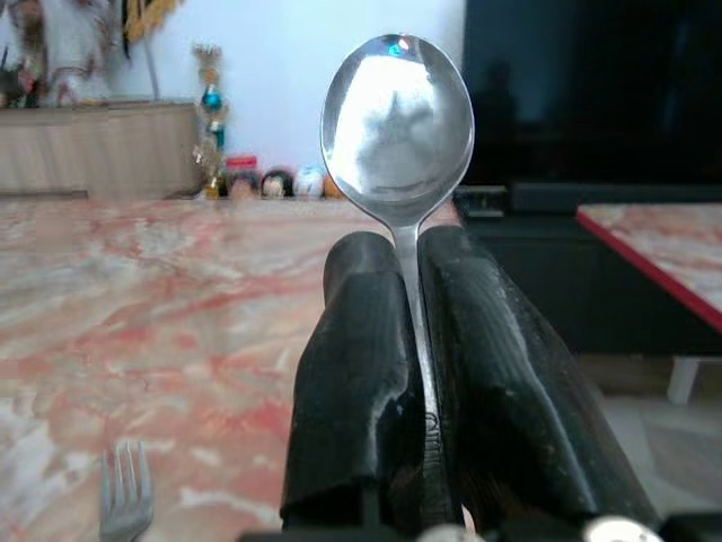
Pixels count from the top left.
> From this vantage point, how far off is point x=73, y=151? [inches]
41 inches
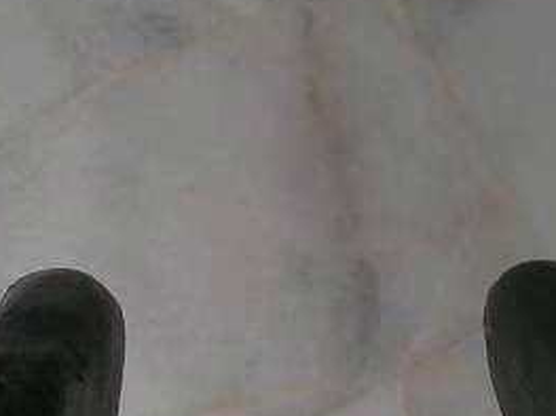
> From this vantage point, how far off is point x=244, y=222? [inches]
27 inches
